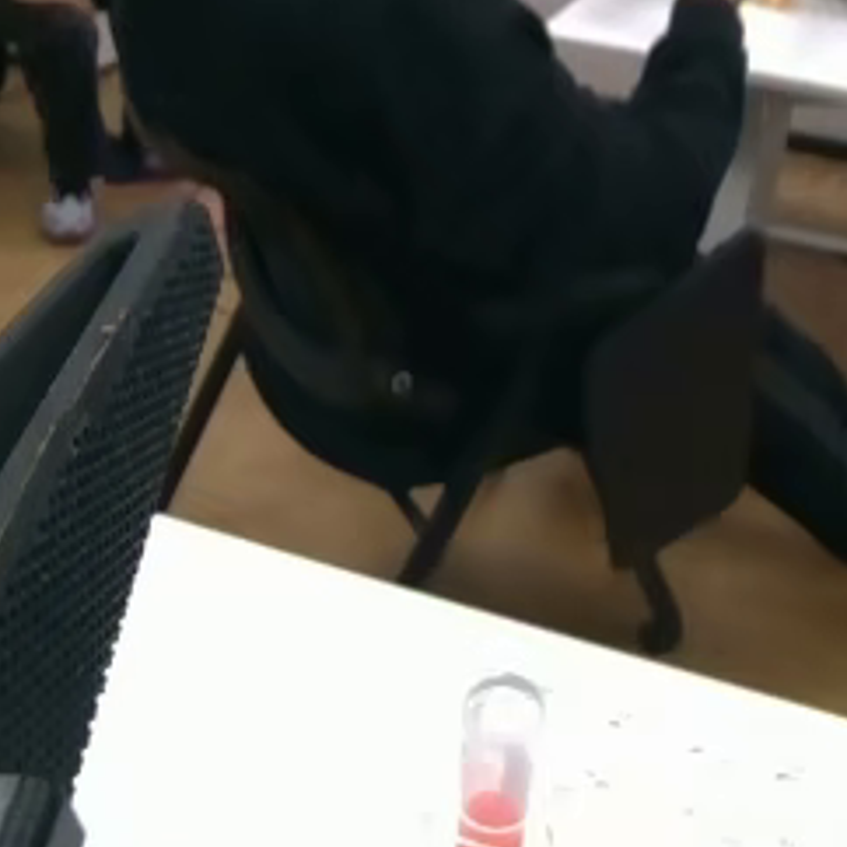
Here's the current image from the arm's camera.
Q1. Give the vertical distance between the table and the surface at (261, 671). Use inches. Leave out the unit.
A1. 0.0

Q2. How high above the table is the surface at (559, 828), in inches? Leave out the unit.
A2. 0.8

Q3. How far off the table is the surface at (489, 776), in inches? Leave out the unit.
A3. 3.6

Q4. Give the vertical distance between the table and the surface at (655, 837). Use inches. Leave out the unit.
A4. 0.8

